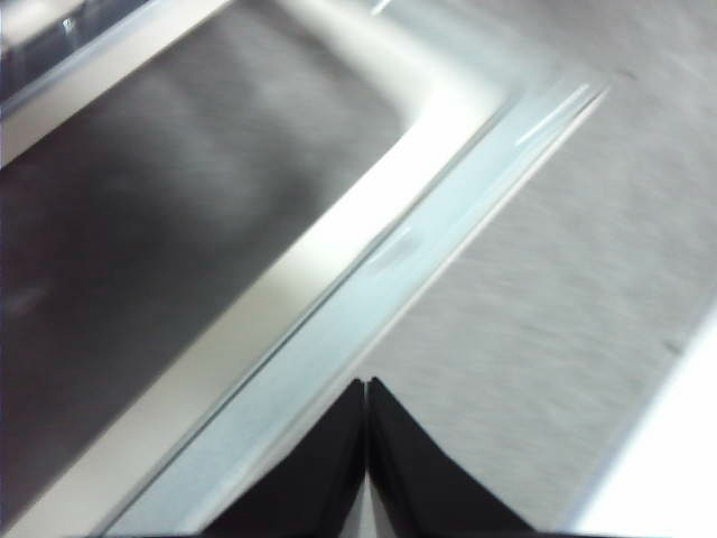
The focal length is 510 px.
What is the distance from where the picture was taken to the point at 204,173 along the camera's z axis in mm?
233

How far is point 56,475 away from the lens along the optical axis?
0.649ft

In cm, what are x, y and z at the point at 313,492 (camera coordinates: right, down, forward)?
(-0.8, 3.3, 7.5)

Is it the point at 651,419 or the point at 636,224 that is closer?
the point at 651,419

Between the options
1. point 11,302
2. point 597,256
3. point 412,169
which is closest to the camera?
point 11,302

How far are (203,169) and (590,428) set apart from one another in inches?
9.03

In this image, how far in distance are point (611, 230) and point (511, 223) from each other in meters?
0.062

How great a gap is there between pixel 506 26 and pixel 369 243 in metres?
0.156

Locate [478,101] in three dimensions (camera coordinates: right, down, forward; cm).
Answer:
(6.1, -9.2, 27.8)

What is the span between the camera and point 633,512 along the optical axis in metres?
0.259

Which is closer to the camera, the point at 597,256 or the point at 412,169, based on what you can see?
the point at 412,169

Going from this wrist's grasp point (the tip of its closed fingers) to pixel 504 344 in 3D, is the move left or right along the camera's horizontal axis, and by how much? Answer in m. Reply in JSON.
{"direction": "right", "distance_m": 0.069}

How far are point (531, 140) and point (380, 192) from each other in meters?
0.095

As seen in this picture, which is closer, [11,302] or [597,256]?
[11,302]

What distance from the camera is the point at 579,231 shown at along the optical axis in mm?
281

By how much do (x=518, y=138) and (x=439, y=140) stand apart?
1.85 inches

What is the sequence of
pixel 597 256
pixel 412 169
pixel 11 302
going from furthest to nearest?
pixel 597 256, pixel 412 169, pixel 11 302

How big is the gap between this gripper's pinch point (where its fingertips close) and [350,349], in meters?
0.114

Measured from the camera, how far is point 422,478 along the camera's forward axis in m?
0.076

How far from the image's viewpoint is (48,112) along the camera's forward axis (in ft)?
0.722

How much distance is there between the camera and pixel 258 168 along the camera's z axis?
0.240m

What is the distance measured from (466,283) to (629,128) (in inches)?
5.72

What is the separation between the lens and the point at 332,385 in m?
0.231

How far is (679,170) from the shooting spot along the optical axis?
0.307 meters

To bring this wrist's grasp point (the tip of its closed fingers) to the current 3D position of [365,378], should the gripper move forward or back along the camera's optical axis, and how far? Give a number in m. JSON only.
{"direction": "forward", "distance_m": 0.113}

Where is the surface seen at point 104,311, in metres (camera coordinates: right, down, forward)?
(-0.109, 0.017, 0.212)

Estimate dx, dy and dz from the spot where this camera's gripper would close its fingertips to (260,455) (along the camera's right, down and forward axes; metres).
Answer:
(-0.047, 0.050, 0.095)
